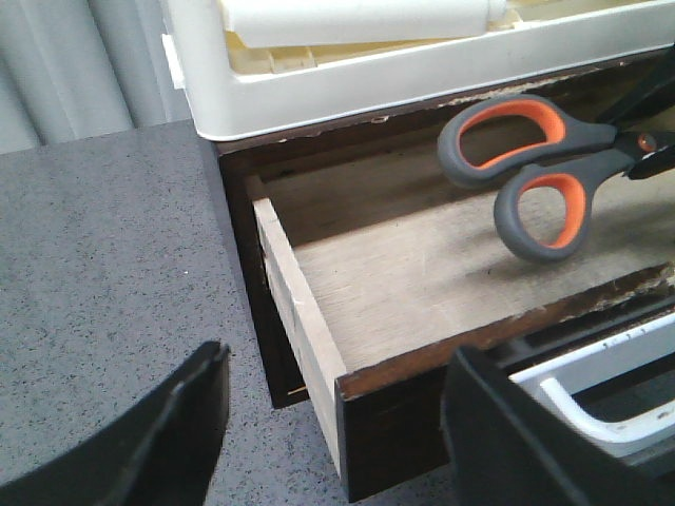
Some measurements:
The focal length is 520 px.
Because of the scissors @ (638, 155), which side of the frame is the safe lane, left or right?
Left
If you pull the scissors @ (638, 155) toward the centre of the photo, on which side of it are you, right or left?
Left
